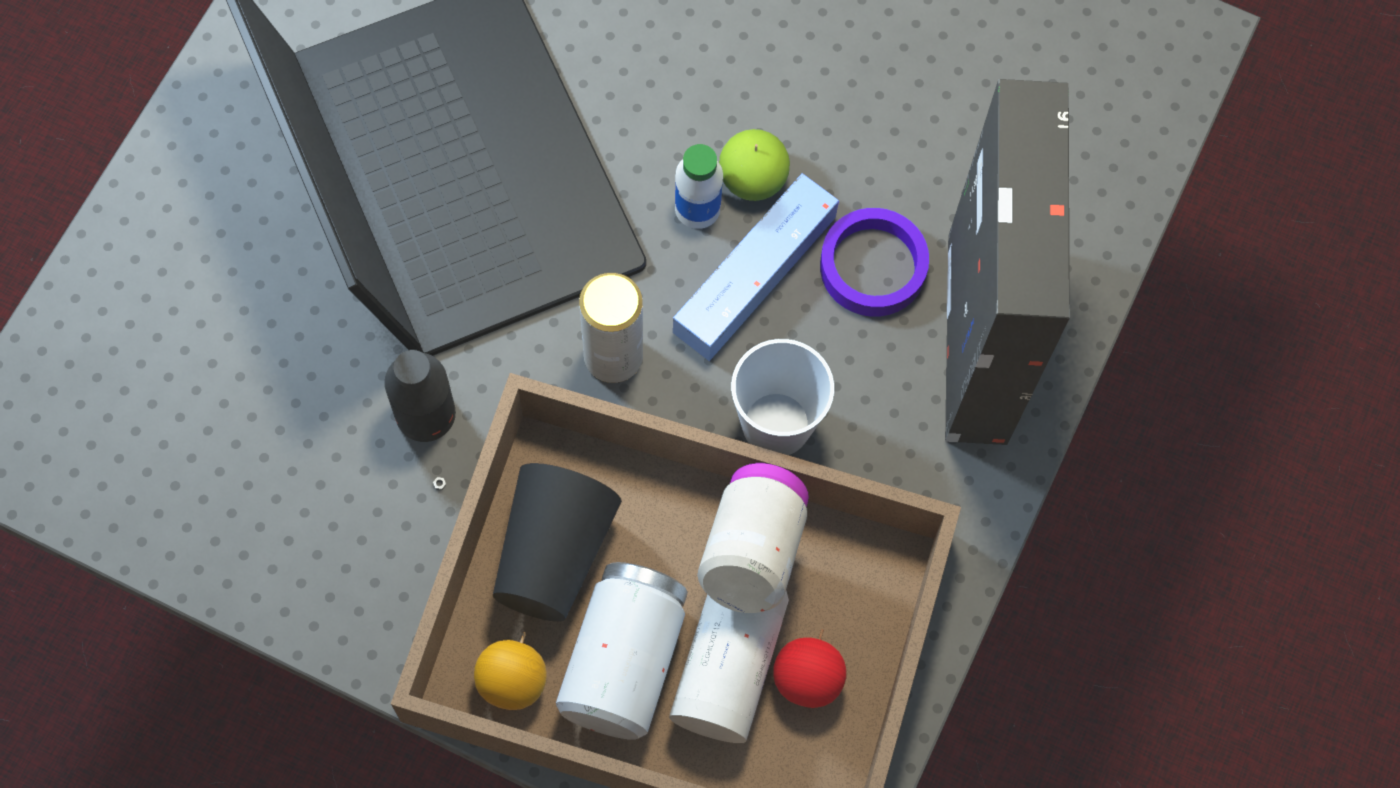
Prompt: From this vantage point, how far off is the bottle at 698,187?
A) 3.73 m
B) 1.91 m
C) 0.50 m
D) 0.98 m
Response: B

Prompt: which of the laptop at 445,167 and the spot at pixel 1211,488 does the camera see from farther away
A) the spot at pixel 1211,488
B) the laptop at 445,167
Response: A

Prompt: farther from camera: the spot at pixel 634,265 than the spot at pixel 1014,295?
A) No
B) Yes
Response: B

Prompt: In the actual world, the laptop at 445,167 is how far from the bottle at 698,187?
A) 0.12 m
B) 1.07 m
C) 0.51 m
D) 0.25 m
Response: D

Prompt: Please report the distance between the lens and the spot at pixel 435,268.
A) 9.30 m
B) 4.26 m
C) 20.33 m
D) 1.95 m
Response: D

